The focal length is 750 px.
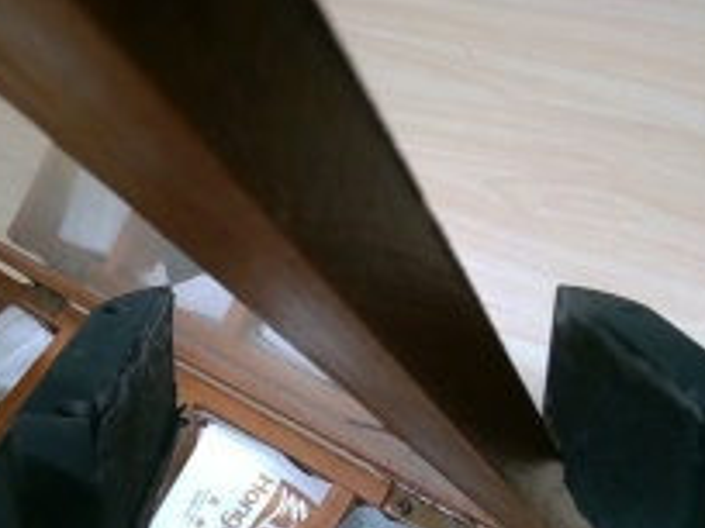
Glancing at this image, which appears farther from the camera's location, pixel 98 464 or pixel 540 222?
pixel 540 222

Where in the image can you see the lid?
[257,98]

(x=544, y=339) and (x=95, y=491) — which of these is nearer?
(x=95, y=491)

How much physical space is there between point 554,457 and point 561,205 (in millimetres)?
225

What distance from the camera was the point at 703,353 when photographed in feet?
0.27

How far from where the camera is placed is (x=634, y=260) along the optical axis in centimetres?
28.7

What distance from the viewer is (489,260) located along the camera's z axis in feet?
1.00

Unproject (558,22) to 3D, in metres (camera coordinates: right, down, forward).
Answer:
(0.099, -0.117, 0.376)

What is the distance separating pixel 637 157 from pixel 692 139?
0.072 ft

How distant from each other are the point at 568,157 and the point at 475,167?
39mm

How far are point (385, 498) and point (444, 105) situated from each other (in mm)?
215

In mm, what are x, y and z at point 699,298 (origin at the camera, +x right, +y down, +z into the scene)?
(121, 12, 272)

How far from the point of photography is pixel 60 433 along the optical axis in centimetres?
6.6

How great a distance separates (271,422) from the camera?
224 mm

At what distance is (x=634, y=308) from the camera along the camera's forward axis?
9.2 centimetres

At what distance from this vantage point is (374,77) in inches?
15.28

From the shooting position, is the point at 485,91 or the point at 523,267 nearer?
the point at 523,267

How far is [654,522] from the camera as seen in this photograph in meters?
0.08
